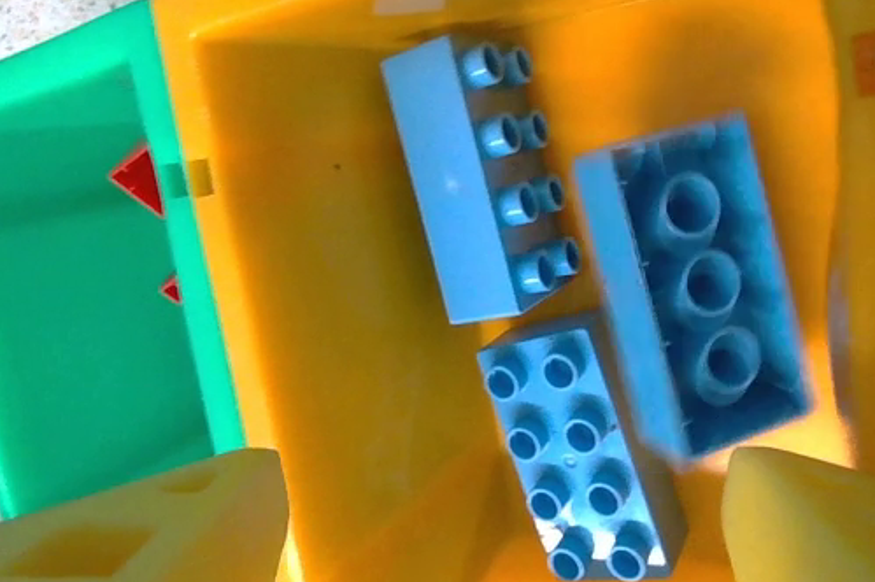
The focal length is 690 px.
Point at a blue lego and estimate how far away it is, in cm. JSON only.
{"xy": [469, 127], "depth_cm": 14.9}
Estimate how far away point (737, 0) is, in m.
0.144
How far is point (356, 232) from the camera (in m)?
0.152
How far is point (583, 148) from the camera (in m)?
0.168
